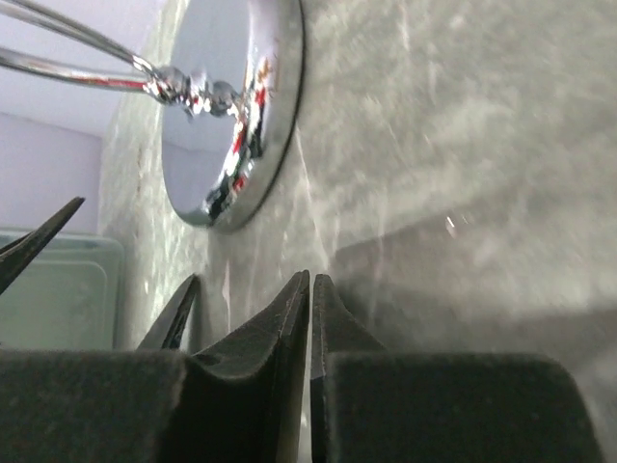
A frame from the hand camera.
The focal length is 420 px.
Question: How much deeper does the point at (x=151, y=282) sit in the image than the point at (x=350, y=95)? Use cm. Digits only.
Answer: 21.1

Question: For the point at (x=426, y=209) and the point at (x=276, y=406), which is farther from the camera?
Answer: point at (x=426, y=209)

Question: Straight-line distance, the point at (x=152, y=268) to the point at (x=350, y=95)? Use cm. Digits only.
Answer: 27.0

Question: Checking: how far is the point at (x=455, y=336) from my camera right now? Use cm. Digits only.
Answer: 10.8

Question: Distance of the point at (x=361, y=271) from camera < 10 cm? True or false?
Answer: false

Question: In this picture, how far from the camera is the point at (x=152, y=268)? Use cm. Digits only.
Answer: 36.3

